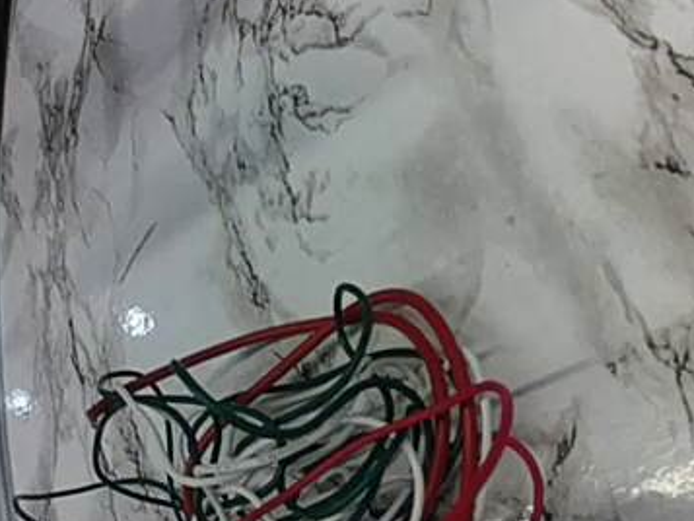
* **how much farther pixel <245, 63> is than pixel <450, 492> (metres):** 0.08
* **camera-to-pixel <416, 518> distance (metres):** 0.13
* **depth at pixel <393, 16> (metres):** 0.19
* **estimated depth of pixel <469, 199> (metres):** 0.16
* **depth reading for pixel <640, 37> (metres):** 0.14
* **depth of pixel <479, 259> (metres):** 0.15
